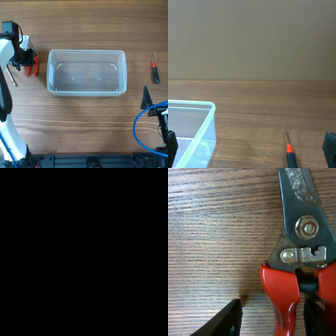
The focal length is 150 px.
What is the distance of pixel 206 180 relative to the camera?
87 mm

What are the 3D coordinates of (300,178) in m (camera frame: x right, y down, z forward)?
(0.024, -0.037, 0.072)

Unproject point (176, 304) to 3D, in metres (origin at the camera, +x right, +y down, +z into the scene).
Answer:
(-0.051, 0.036, 0.111)

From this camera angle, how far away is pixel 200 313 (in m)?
0.111

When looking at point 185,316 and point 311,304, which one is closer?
point 311,304

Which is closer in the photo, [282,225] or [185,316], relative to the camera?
[282,225]

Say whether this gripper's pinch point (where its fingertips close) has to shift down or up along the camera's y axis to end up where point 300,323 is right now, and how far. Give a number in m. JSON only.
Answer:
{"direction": "down", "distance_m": 0.018}

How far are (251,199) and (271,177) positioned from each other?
1.7 cm

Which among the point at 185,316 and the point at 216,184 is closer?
the point at 216,184

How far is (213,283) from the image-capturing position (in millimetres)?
104

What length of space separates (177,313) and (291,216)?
10.1cm

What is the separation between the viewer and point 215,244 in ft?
0.316

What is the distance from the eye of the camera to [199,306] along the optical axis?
0.359 feet

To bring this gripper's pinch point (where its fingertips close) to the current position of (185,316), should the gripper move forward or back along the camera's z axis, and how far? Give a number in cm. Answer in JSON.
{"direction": "forward", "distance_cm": 1.8}

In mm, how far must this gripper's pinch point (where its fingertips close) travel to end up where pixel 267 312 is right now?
15

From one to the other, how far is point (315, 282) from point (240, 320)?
5.0cm

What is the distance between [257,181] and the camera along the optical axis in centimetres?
8.4

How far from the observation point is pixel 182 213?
9.4cm

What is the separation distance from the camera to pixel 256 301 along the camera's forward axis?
104 mm

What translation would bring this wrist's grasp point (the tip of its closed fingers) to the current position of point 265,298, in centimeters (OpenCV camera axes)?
(-0.4, -0.2, 0.8)

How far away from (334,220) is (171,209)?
3.75 inches

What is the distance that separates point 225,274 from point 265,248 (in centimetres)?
3.1

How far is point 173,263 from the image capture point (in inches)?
4.05

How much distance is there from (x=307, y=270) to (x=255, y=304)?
0.143 feet

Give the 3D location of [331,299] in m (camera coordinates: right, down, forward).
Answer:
(0.045, 0.027, 0.080)
